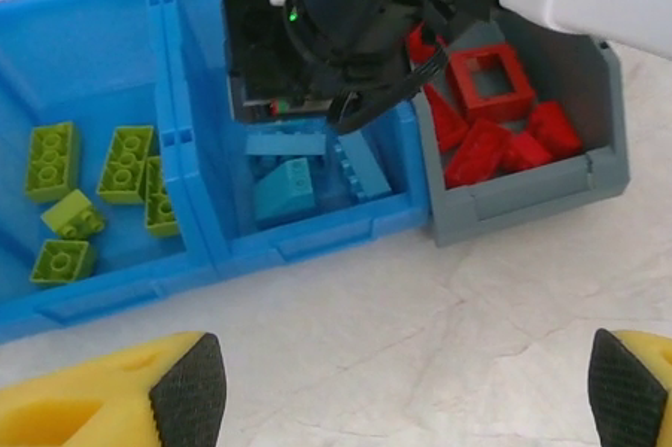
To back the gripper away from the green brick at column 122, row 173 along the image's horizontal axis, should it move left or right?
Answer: right
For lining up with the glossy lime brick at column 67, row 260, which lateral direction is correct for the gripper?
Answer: left
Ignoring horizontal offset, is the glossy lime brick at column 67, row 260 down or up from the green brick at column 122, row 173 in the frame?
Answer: down
